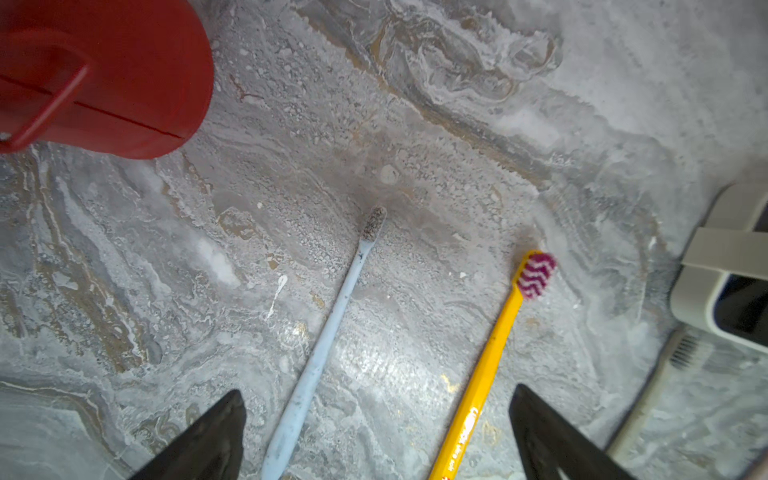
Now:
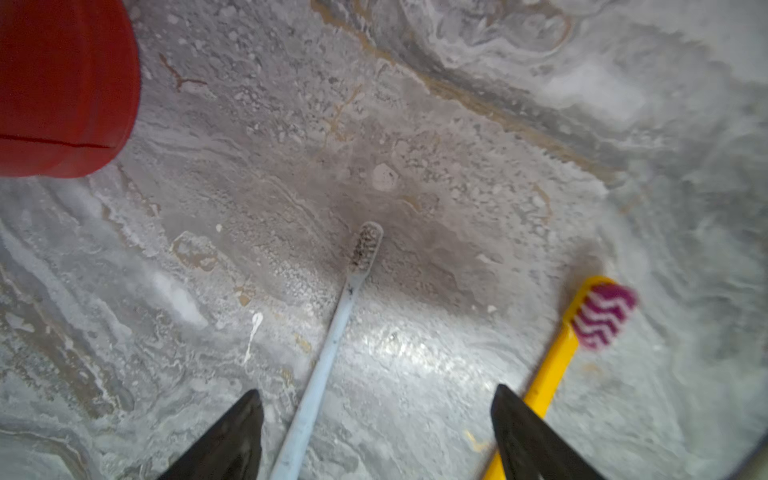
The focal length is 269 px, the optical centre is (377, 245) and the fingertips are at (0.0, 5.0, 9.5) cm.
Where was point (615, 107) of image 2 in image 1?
[541, 138]
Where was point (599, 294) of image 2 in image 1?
[533, 260]
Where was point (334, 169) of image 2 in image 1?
[353, 166]
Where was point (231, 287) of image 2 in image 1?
[264, 253]
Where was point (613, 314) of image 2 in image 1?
[542, 272]
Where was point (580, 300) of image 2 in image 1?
[522, 266]
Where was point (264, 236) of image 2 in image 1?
[295, 213]
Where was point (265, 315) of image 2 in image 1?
[289, 277]
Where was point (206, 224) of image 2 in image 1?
[249, 202]
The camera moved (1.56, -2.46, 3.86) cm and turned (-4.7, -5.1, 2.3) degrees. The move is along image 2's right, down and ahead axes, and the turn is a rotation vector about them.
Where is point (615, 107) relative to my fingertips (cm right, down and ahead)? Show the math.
In image 1: (541, 138)
Lens distortion: small
Without the rotation = (541, 138) rotated by (4.7, 5.1, -2.3) degrees = (578, 96)
Shift in x = 578 - 615 = -37 px
Pixels from centre = 578 - 377 = 201 px
Depth = (focal length · move right - pixels from centre · move ahead) / shift = (269 · 1.56 - 201 · 3.86) / (-37) = (419.64 - 775.86) / (-37) = -356.22 / (-37) = 9.6 cm
Right of the camera ≈ 8.5 cm
Down from the camera ≈ -4.7 cm
From the fingertips = (right, down, depth) - fingertips = (8.5, -4.7, 9.6) - (0.0, 5.0, 9.5) = (8.5, -9.7, 0.1) cm
Between the fingers? no
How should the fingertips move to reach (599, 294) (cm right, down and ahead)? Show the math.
In image 1: (533, 260)
Lens distortion: small
Without the rotation = (533, 260) rotated by (4.7, 5.1, -2.3) degrees = (567, 231)
Shift in y = 231 - 294 = -63 px
Pixels from centre = 231 - 245 = -14 px
Depth = (focal length · move down - pixels from centre · move ahead) / shift = (269 · (-2.46) - (-14) · 3.86) / (-63) = (-661.74 - (-54.04)) / (-63) = -607.7 / (-63) = 9.6 cm
Right of the camera = (x - centre x) · depth / focal length = (599 - 377) · 9.6 / 269 = 7.9 cm
Down from the camera = (y - centre y) · depth / focal length = (294 - 245) · 9.6 / 269 = 1.7 cm
From the fingertips = (right, down, depth) - fingertips = (7.9, 1.7, 9.6) - (0.0, 5.0, 9.5) = (7.9, -3.3, 0.1) cm
Between the fingers? no
